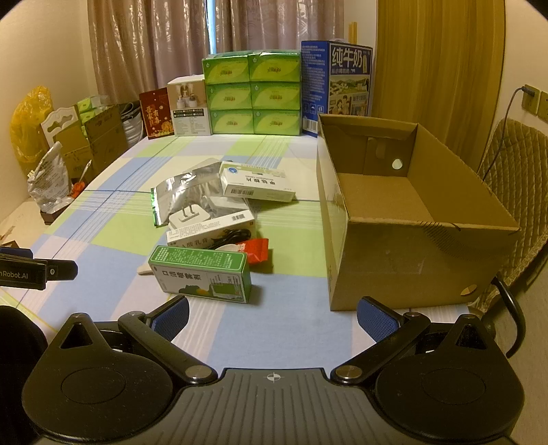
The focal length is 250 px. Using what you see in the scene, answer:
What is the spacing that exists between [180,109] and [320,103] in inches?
15.94

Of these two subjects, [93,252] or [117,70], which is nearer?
[93,252]

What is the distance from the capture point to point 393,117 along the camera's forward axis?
0.701 meters

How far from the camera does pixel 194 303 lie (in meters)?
0.291

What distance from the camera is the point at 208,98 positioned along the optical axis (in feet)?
2.095

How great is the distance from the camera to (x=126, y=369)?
0.051m

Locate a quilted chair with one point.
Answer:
(514,192)

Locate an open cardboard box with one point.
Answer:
(411,219)

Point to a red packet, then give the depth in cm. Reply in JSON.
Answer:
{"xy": [255, 252], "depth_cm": 32.5}

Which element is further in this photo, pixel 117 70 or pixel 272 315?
pixel 117 70

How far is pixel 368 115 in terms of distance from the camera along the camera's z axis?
2.384 ft

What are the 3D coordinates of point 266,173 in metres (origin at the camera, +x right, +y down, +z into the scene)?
(-0.011, -0.110, 0.439)

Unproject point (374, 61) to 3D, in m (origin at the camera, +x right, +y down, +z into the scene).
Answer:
(0.309, -0.532, 0.602)

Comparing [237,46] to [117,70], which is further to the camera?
[117,70]

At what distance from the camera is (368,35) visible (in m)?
0.619

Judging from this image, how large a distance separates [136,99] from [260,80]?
4.734ft

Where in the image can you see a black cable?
[233,236]

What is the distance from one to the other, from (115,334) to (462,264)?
0.946 feet

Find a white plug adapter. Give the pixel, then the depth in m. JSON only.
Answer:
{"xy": [187, 217], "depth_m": 0.372}

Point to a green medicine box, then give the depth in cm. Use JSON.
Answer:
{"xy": [202, 274], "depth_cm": 26.7}

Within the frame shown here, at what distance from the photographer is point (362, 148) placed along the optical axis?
46.8 cm

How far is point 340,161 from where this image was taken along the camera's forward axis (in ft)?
1.616

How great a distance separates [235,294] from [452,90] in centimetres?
89.0
